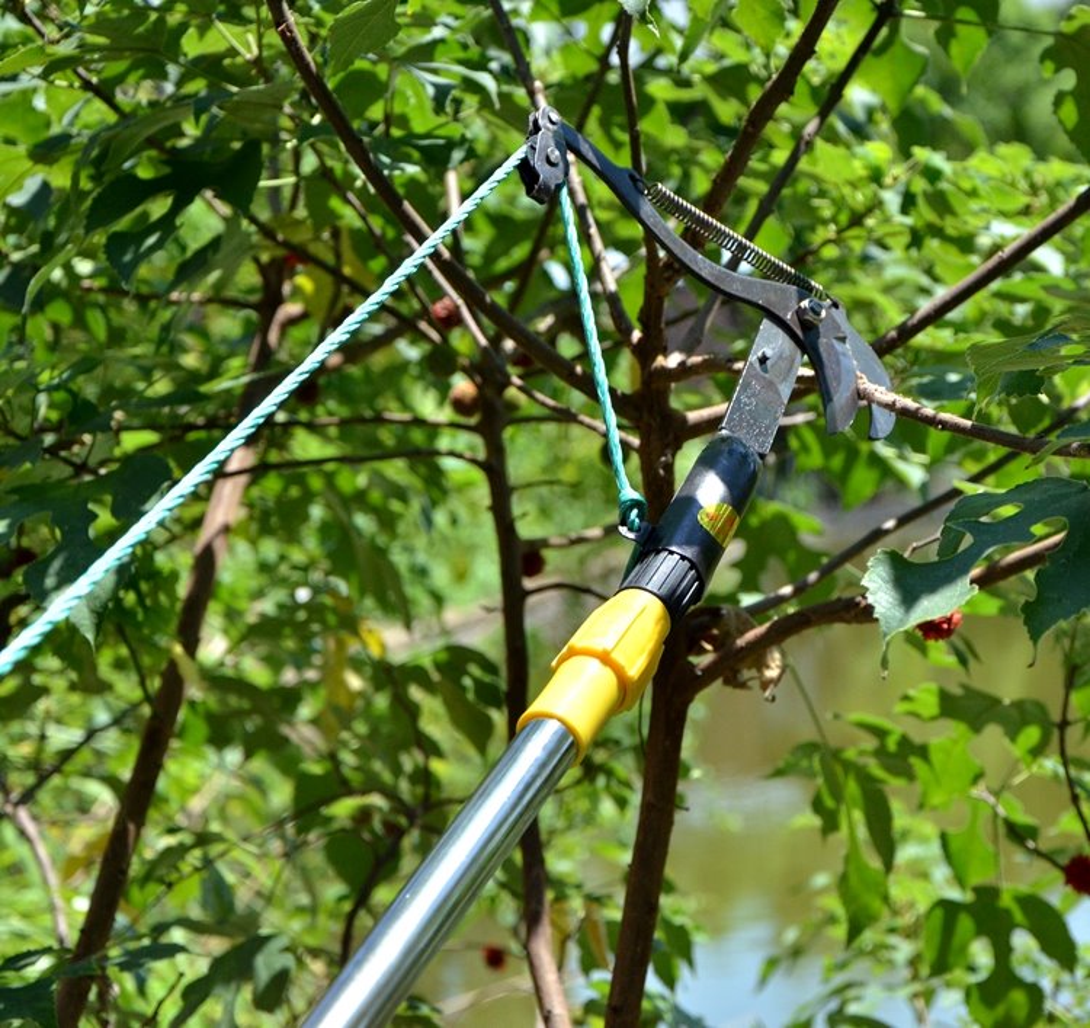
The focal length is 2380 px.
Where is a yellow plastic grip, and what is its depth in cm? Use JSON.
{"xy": [603, 665], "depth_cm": 97.0}
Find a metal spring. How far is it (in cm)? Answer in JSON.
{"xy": [730, 239], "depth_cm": 116.2}
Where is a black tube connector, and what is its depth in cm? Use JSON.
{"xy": [696, 525], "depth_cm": 106.1}
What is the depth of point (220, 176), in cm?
142.3
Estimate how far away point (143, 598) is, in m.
1.656
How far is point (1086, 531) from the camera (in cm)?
107.6
